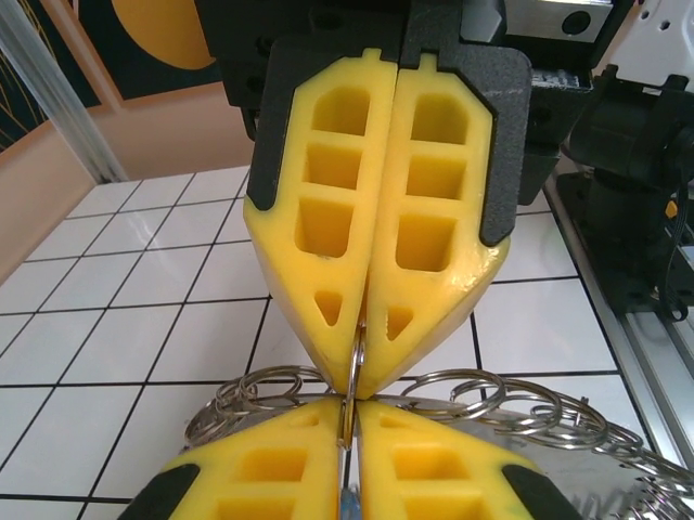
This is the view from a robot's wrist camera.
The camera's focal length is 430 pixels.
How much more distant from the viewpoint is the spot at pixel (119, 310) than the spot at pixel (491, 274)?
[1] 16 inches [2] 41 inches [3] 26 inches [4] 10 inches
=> [1] 16 inches
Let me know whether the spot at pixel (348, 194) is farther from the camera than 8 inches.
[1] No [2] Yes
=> [1] No
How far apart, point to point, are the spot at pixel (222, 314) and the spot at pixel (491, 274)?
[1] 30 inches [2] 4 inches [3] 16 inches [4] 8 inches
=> [3] 16 inches
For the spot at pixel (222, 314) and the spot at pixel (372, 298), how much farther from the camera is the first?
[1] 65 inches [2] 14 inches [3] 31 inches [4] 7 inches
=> [2] 14 inches
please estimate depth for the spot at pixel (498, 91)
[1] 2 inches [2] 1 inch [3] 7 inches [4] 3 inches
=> [4] 3 inches
